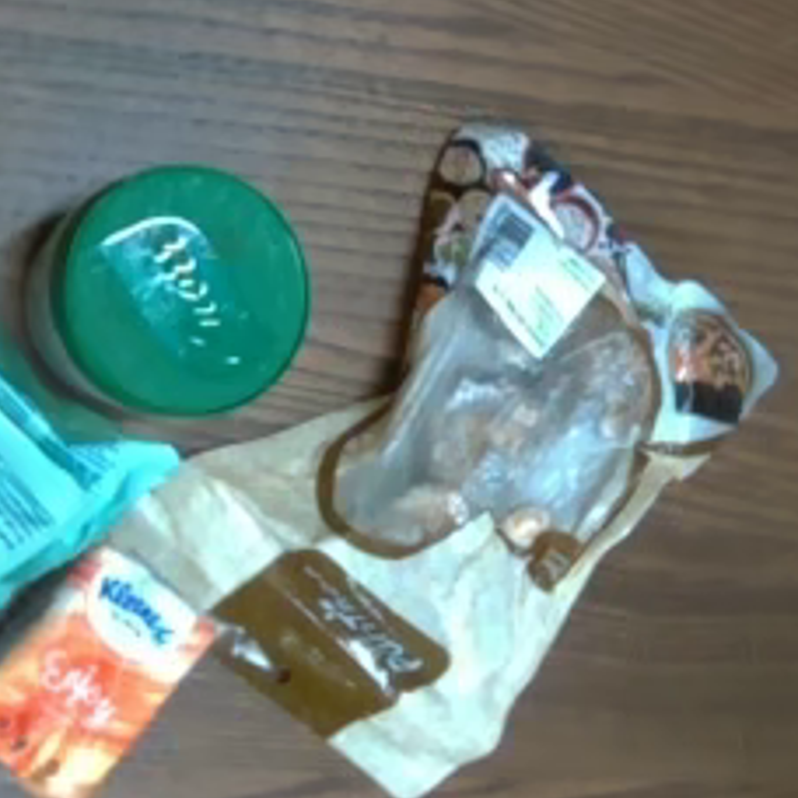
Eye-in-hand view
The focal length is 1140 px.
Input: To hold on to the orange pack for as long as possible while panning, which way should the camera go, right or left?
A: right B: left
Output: B
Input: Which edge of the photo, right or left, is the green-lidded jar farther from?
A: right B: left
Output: A
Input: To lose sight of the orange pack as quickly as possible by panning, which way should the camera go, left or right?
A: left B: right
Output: B
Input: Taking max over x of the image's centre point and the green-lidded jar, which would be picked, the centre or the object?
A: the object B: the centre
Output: B
